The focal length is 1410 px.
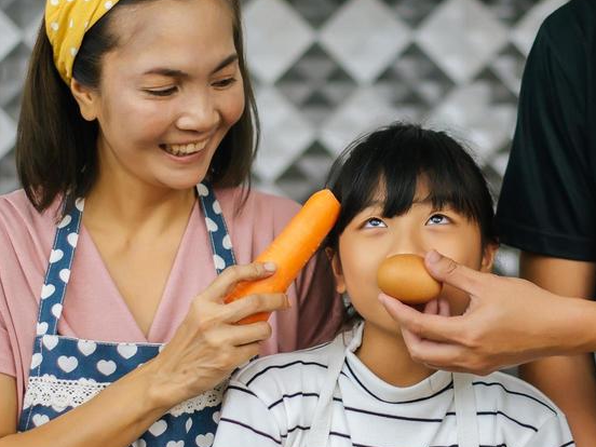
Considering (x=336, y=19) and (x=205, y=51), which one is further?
(x=336, y=19)

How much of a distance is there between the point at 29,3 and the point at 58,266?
1.53 metres

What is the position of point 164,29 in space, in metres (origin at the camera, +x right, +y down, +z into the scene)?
(-0.14, -0.21, 1.52)

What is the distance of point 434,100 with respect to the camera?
118 inches

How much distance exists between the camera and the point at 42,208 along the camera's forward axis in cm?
163

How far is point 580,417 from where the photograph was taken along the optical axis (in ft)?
5.13

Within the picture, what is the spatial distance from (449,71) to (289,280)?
163 cm

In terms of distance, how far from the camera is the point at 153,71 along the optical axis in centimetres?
150

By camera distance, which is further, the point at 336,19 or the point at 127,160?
the point at 336,19

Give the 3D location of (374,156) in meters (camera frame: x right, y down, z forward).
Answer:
(0.08, -0.07, 1.53)

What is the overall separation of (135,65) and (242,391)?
0.36 m

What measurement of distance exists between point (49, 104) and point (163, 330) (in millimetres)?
292

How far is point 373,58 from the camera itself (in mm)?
2998

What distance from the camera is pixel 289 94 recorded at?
2993 mm

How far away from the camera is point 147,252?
1.64 meters

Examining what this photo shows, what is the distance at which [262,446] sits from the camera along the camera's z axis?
145 centimetres

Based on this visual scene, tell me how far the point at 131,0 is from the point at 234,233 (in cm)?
30

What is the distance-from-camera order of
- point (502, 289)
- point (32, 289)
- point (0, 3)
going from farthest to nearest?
point (0, 3) > point (32, 289) > point (502, 289)

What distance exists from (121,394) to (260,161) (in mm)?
1603

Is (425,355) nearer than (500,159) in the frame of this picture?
Yes

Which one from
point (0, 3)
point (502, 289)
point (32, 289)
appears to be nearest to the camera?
point (502, 289)

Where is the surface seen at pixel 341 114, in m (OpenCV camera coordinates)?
(0.09, -0.23, 3.00)

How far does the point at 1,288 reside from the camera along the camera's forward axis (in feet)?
5.12
